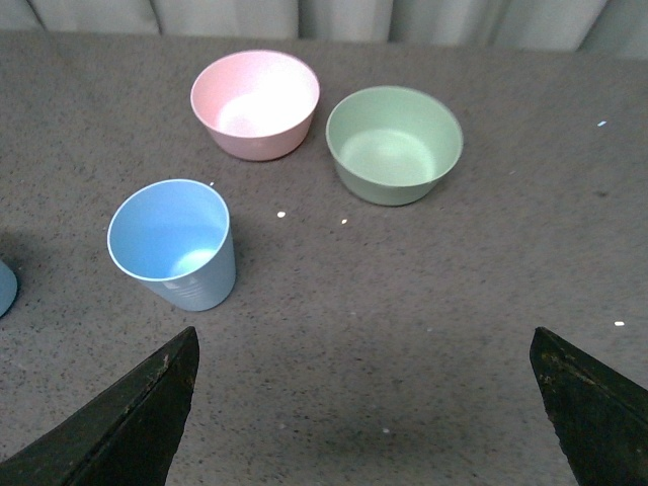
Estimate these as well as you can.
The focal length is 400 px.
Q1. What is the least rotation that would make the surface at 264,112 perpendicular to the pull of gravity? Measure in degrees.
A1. 12

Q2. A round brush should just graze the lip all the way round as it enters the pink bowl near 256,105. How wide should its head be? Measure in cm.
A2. 11.4

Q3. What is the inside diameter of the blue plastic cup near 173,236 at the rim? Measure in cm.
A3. 7.3

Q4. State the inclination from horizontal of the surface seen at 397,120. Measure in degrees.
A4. 68

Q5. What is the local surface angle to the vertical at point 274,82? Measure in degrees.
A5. 30

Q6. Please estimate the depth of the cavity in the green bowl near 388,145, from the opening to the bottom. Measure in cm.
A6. 4.4

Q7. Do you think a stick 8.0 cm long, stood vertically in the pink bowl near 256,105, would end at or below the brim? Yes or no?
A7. no

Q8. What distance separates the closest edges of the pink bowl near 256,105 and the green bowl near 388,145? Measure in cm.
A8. 1.5

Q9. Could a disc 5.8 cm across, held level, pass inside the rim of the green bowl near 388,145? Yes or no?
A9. yes

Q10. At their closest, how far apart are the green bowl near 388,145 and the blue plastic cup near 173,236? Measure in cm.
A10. 10.2

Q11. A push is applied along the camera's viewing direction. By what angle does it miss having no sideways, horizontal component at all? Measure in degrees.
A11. 31

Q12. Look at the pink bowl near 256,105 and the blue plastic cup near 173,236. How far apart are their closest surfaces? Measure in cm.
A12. 8.5

